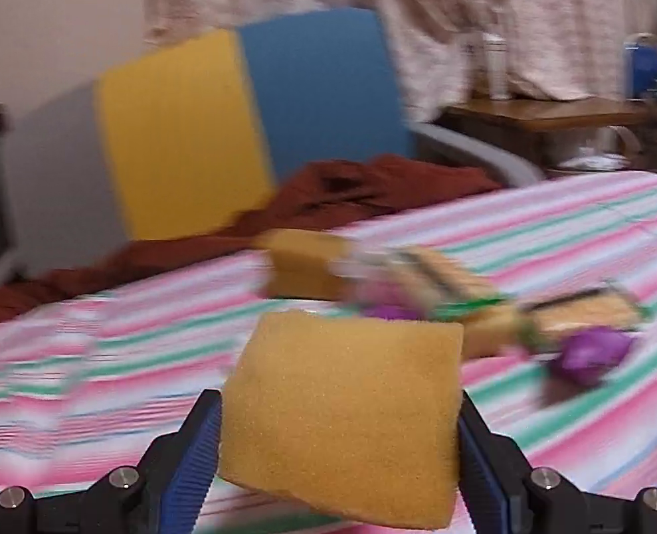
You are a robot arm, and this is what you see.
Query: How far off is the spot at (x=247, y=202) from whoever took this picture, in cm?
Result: 97.4 cm
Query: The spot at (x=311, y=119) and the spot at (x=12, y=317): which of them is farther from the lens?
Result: The spot at (x=311, y=119)
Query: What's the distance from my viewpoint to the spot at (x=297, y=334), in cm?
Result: 12.5 cm
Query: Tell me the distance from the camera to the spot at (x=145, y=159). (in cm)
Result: 90.6 cm
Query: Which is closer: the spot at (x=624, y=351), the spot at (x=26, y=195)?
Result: The spot at (x=624, y=351)
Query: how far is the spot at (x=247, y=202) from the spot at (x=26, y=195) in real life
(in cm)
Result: 63.7 cm
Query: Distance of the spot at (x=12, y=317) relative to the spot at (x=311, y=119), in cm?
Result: 77.8 cm
